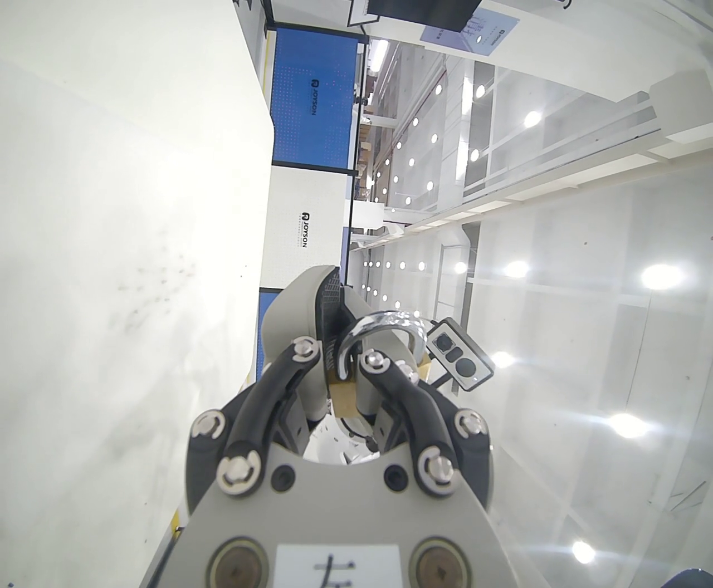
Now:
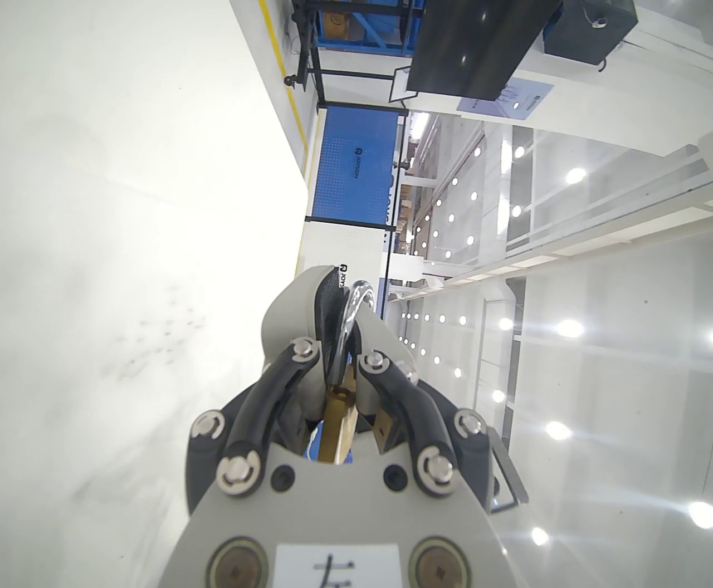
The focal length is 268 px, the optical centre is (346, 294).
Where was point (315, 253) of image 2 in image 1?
[277, 201]
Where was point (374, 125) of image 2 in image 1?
[330, 53]
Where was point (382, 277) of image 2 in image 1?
[346, 226]
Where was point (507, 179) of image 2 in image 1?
[467, 121]
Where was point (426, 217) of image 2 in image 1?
[387, 161]
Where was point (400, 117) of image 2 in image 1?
[359, 44]
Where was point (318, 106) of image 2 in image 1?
[267, 27]
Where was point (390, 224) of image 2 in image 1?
[351, 168]
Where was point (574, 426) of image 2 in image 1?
[516, 355]
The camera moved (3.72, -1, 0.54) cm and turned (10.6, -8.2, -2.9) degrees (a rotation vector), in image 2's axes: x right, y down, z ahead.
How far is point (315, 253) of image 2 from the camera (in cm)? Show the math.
In image 1: (277, 201)
Lens distortion: small
Corrected for the turn = (277, 201) rotated by (-10.6, 8.2, 2.9) degrees = (322, 253)
Shift in x = 322 - 315 = 7 px, too small to triangulate
Depth ≈ 312.7 cm
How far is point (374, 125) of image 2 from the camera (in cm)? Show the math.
In image 1: (330, 53)
Lens distortion: too large to triangulate
Depth ≈ 304.0 cm
